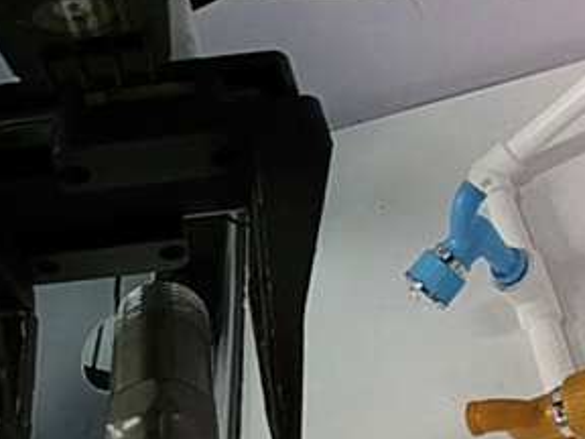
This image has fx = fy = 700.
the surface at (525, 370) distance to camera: 52 cm.
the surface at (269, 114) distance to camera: 17 cm.
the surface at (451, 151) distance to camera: 70 cm.
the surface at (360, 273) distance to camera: 64 cm.
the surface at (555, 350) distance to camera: 50 cm.
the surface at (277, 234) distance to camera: 17 cm.
